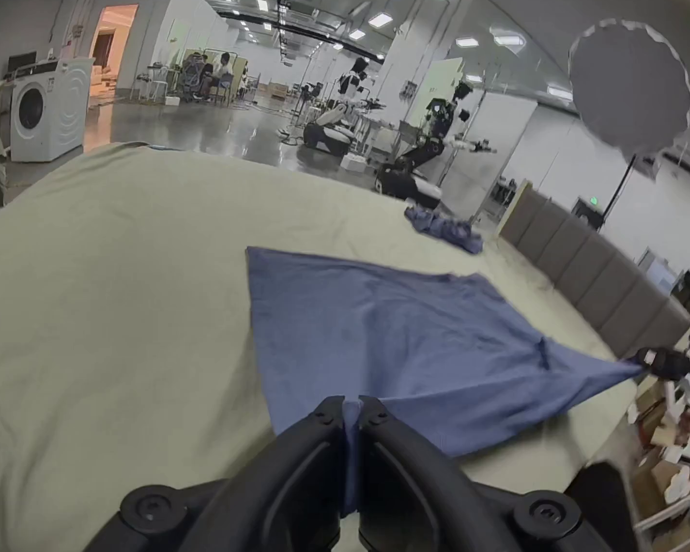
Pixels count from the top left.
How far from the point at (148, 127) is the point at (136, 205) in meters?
3.575 meters
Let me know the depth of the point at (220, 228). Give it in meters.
0.498 meters
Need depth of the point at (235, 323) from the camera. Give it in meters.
0.333 meters
